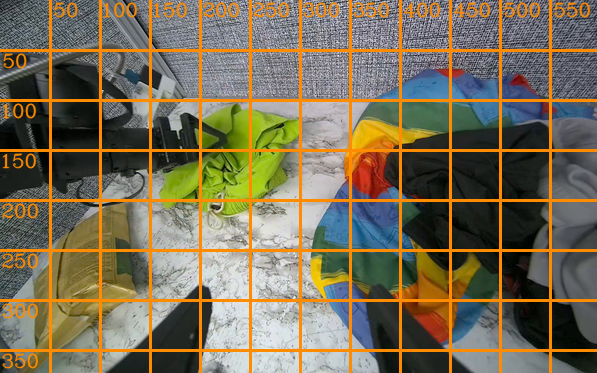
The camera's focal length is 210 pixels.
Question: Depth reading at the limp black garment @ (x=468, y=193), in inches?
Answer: I'd say 10.0 inches.

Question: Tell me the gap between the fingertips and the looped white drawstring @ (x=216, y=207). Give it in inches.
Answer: Approximately 14.5 inches.

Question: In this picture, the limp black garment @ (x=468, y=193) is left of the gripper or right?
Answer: Right for the limp black garment @ (x=468, y=193).

